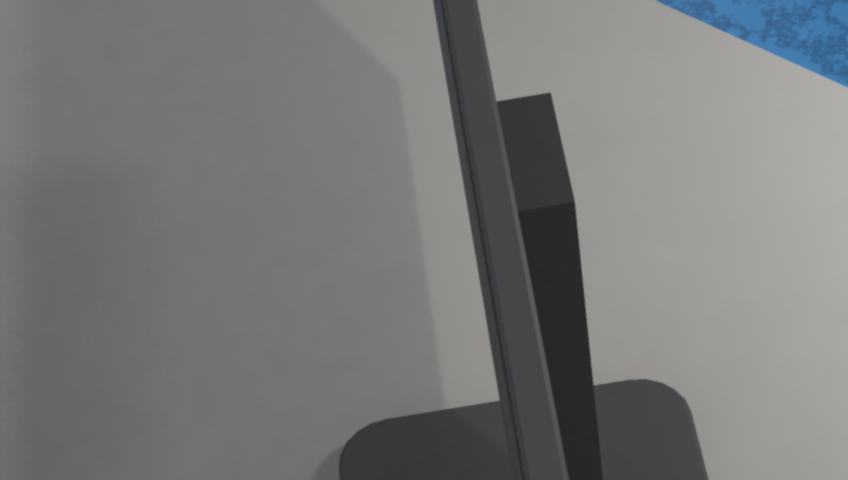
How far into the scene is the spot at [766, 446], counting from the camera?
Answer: 0.921 m
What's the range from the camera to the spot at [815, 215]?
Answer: 1.016 m
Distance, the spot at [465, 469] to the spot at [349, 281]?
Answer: 0.147 m
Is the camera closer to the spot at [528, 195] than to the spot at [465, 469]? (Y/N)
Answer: Y
